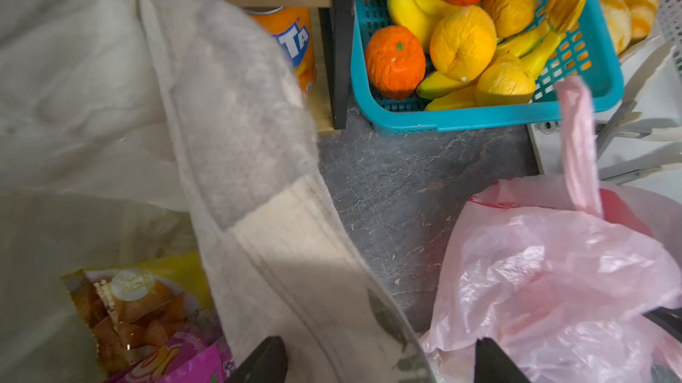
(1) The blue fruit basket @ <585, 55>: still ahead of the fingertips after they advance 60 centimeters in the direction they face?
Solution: no
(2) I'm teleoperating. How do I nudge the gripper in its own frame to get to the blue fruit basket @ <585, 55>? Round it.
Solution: right by 0.22 meters, up by 0.08 meters, forward by 0.26 meters
